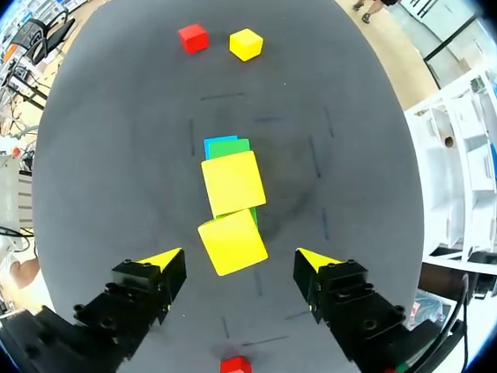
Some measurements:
Q: If the lens is focused on the red cube at column 194, row 41, should I tell the photographer to turn the focus nearer or farther to sharpen the small yellow cube at column 232, row 177?
A: nearer
Q: If they were matching objects, which would take up fewer pixels in this wrist-camera shot, the red cube at column 194, row 41 or the small yellow cube at column 232, row 177?
A: the red cube
